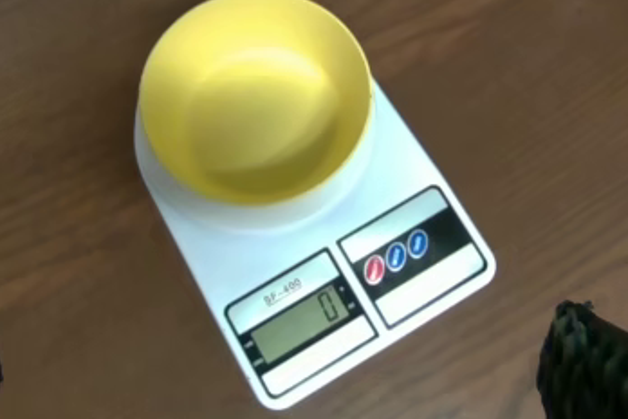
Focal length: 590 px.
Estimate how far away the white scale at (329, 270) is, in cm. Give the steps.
Real size ≈ 15.0 cm
Edges: (194, 273), (418, 141)
Apparent size = sqrt((418 - 194)^2 + (273 - 141)^2) = 260 px
Depth = focal length * real size / apparent size = 590 * 15.0 / 260 = 34.0 cm
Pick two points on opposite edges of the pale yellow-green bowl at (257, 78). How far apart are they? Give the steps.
Real size ≈ 11.8 cm
Edges: (139, 98), (370, 98)
Apparent size = 370 - 139 = 231 px
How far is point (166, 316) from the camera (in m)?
0.343
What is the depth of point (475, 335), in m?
0.328
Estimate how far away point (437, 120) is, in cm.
37.3
